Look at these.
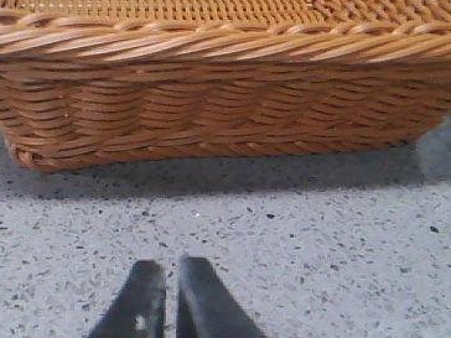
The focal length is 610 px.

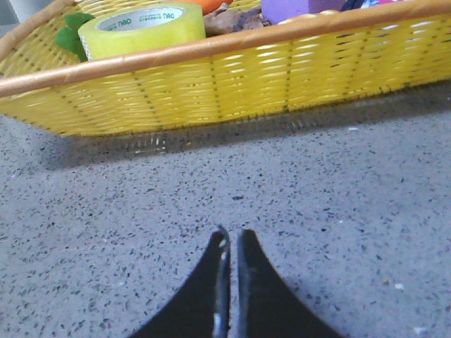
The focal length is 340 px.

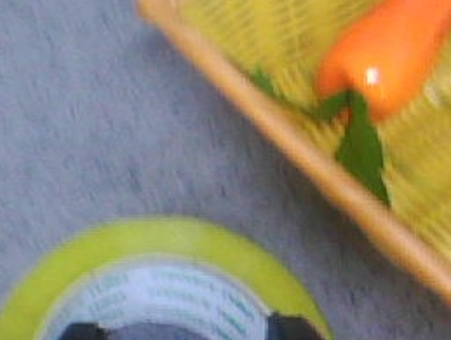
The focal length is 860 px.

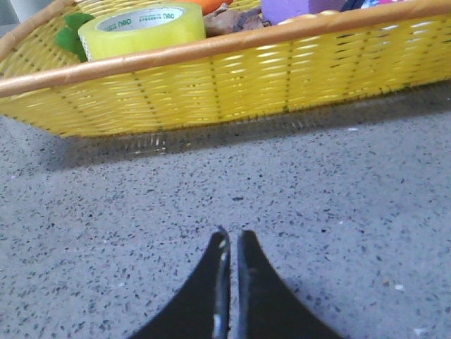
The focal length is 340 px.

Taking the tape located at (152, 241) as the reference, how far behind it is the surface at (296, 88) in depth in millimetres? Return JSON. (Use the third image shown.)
{"estimate_mm": 97}
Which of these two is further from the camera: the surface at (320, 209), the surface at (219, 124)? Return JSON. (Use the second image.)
{"estimate": "surface at (219, 124)"}
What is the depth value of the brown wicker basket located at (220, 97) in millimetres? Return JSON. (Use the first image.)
{"estimate_mm": 208}
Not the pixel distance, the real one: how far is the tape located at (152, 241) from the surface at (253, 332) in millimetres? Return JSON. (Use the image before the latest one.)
{"estimate_mm": 57}
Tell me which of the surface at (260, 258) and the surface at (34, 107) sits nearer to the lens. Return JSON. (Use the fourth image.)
{"estimate": "surface at (260, 258)"}
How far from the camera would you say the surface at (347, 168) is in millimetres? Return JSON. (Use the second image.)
{"estimate_mm": 202}
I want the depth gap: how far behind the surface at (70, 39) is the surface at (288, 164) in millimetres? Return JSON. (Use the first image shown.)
{"estimate_mm": 79}
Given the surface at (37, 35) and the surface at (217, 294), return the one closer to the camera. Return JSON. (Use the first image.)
{"estimate": "surface at (217, 294)"}
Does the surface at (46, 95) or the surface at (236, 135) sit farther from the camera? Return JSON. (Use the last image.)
{"estimate": "surface at (236, 135)"}
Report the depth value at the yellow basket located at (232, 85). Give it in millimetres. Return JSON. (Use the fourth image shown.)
{"estimate_mm": 216}
